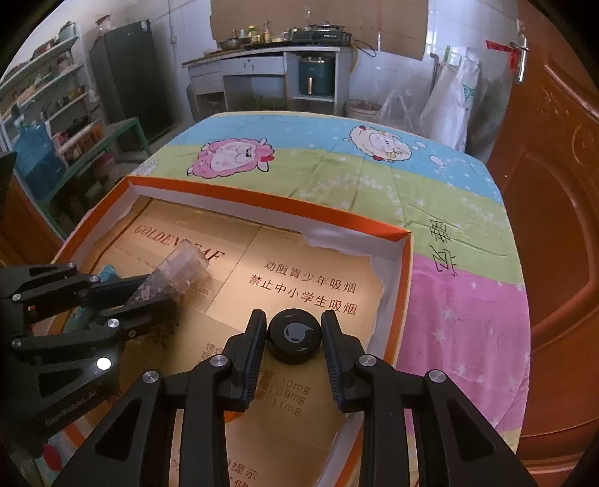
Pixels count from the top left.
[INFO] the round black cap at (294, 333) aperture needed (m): 0.029
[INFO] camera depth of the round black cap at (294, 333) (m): 0.116
